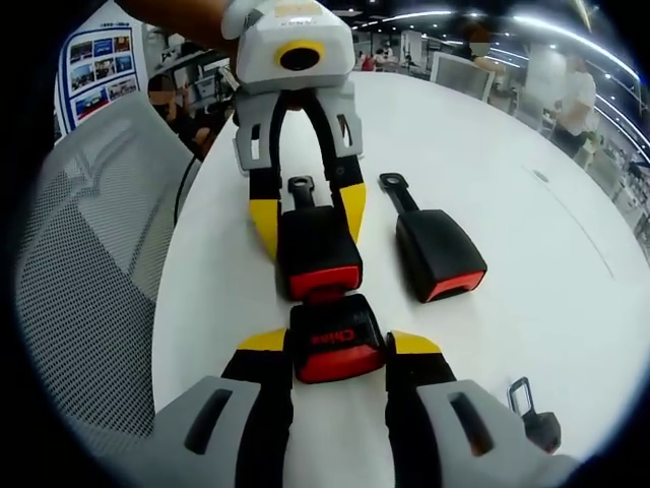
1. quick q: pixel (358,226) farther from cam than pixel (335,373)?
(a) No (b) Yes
(b) Yes
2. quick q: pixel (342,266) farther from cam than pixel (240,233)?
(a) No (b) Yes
(a) No
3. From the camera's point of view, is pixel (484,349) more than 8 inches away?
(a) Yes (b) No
(b) No
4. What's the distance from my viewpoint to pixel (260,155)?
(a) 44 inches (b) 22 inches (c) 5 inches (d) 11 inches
(c) 5 inches
